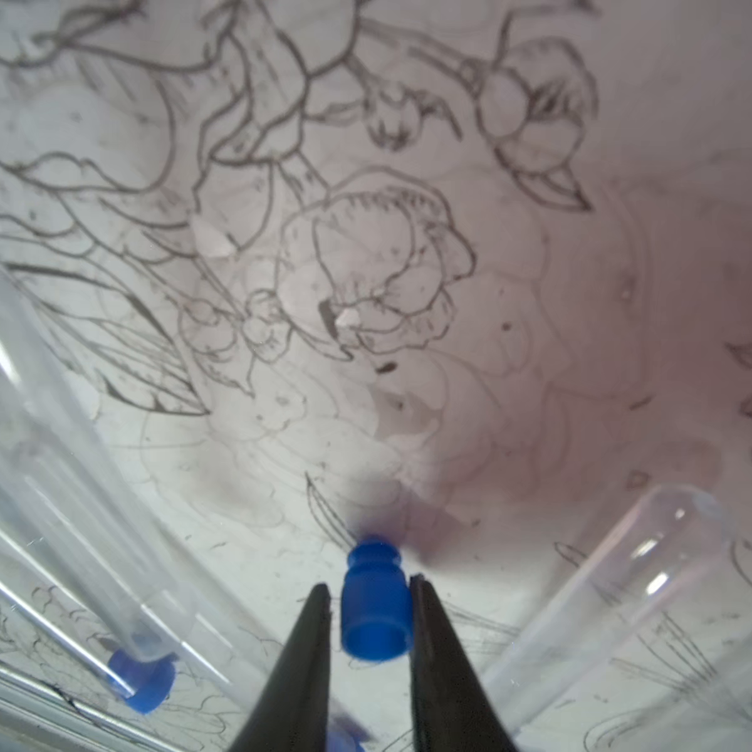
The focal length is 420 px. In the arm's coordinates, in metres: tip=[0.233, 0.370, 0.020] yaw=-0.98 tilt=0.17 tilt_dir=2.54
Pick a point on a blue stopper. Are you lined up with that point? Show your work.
Blue stopper: at (378, 606)
Where the gripper would land: (372, 609)
Offset right in the picture ≈ 0.002 m
Offset up in the picture ≈ 0.008 m
Picture right, in the arm's axes = (cos(yaw), sin(yaw)) = (cos(-0.98), sin(-0.98)) = (0.557, -0.830)
Picture up, in the arm's axes = (-sin(yaw), cos(yaw)) = (0.830, 0.557)
Move = offset right × picture right + offset up × picture up = 0.002 × (0.557, -0.830) + 0.008 × (0.830, 0.557) = (0.008, 0.003) m
New position = tip + move = (0.233, 0.370) + (0.008, 0.003) = (0.241, 0.373) m
Distance to move = √(0.008² + 0.003²) = 0.009 m
Lined up (within 0.02 m)? 0.009 < 0.02, so yes
